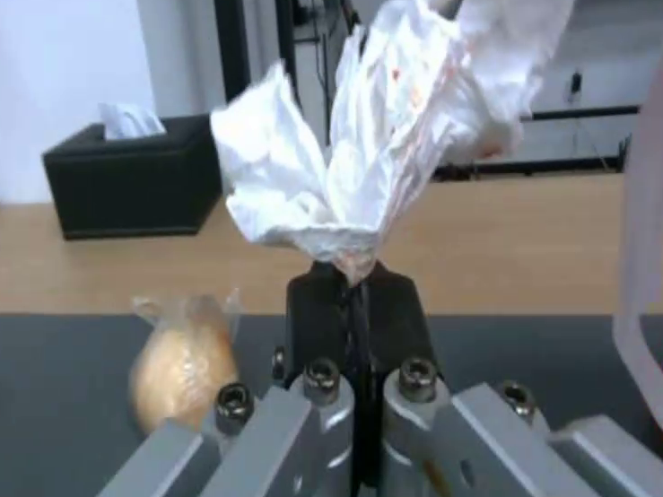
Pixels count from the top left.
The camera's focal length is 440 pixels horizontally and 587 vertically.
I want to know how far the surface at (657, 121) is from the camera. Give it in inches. 6.0 inches
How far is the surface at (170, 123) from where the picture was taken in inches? 24.5 inches
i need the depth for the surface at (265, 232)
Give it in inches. 4.6 inches
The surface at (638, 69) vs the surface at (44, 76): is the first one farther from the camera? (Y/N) Y
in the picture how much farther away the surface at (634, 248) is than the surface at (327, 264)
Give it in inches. 1.0 inches
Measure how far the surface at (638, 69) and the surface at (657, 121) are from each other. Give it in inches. 126.1 inches
